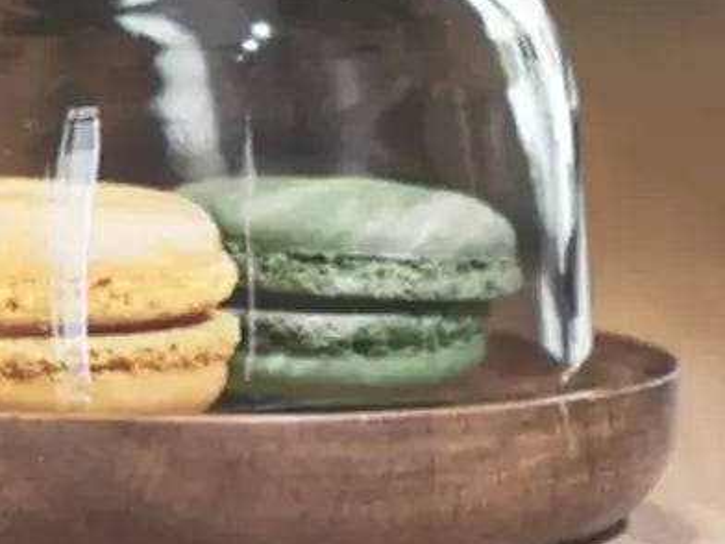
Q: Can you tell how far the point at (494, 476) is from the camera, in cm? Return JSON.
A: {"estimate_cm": 67.8}
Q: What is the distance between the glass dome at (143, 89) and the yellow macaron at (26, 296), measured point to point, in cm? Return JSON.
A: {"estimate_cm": 4.4}
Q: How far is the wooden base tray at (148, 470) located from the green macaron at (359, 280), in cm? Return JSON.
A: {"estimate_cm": 4.0}
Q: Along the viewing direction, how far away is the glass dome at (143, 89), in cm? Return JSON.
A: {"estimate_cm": 71.9}
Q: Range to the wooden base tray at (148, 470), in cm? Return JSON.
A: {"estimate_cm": 66.6}
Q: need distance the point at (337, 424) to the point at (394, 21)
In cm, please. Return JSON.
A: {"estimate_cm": 7.6}
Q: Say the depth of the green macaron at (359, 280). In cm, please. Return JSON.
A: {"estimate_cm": 69.0}
